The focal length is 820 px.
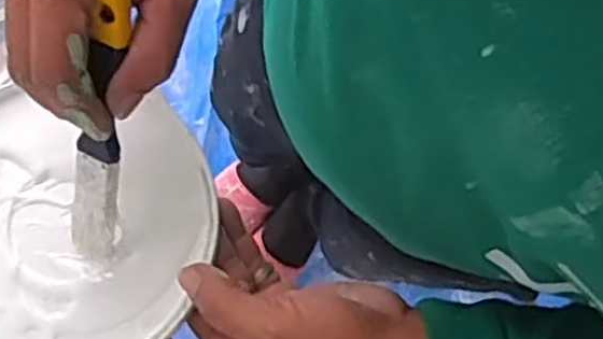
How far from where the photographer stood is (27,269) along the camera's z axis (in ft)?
1.461

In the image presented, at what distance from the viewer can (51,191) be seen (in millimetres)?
457

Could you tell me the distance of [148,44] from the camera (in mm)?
357

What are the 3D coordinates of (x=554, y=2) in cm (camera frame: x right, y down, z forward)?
(7.1, -4.7, 23.3)

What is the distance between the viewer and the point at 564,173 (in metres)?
0.259

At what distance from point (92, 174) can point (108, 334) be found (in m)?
0.091

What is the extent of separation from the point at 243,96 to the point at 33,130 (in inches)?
13.13

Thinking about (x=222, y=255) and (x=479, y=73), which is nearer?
(x=479, y=73)

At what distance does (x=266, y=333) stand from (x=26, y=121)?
0.191 meters

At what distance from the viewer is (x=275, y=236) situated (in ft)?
4.772

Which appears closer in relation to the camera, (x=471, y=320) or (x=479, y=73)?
(x=479, y=73)

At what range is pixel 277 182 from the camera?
147.1 cm

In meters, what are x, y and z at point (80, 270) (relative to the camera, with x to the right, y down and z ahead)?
(-0.122, 0.055, 0.445)

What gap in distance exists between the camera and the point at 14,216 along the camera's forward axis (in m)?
0.453

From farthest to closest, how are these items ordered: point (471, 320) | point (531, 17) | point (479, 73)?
point (471, 320) → point (479, 73) → point (531, 17)

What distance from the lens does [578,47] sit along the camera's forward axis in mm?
233

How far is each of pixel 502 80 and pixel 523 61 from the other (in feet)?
0.040

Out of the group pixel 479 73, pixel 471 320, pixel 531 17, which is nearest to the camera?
pixel 531 17

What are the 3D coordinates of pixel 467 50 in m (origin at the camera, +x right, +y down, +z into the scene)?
(0.054, -0.039, 0.268)

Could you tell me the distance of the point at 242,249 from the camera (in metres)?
0.464

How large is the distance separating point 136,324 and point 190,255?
46 millimetres
